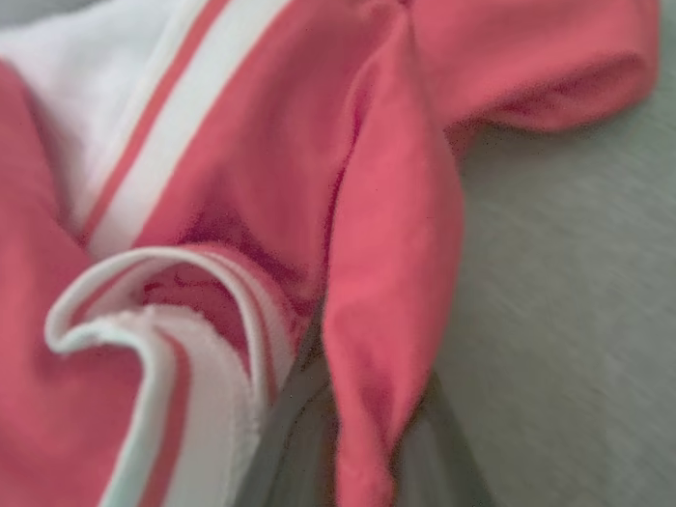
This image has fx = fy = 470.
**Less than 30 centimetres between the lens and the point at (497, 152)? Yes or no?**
yes

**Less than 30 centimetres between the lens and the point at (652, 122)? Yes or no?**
yes

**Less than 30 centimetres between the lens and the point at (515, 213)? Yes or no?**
yes

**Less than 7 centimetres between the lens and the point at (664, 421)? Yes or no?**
no

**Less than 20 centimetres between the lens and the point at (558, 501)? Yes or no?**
yes

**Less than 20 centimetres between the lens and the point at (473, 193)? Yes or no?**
yes

